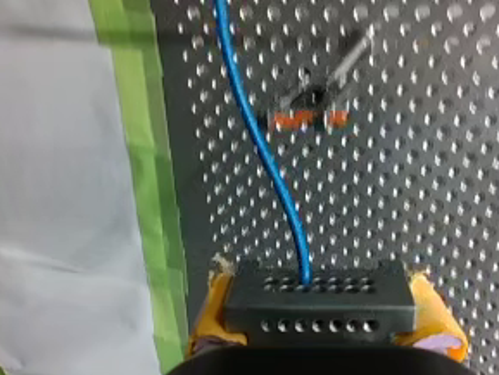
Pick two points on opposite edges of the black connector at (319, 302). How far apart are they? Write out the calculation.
Physical span: about 4.3 cm
Edges: (225, 302), (411, 302)
Span in pixels = 411 - 225 = 186 px
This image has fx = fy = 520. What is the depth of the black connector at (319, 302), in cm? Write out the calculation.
Depth = focal length * physical span / span in pixels = 520 * 4.3 / 186 = 12.0 cm
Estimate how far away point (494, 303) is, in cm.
43.0
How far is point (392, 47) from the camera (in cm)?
35.1
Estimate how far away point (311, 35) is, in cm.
35.9
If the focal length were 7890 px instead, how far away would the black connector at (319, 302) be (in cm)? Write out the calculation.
Depth = focal length * physical span / span in pixels = 7890 * 4.3 / 186 = 182.4 cm
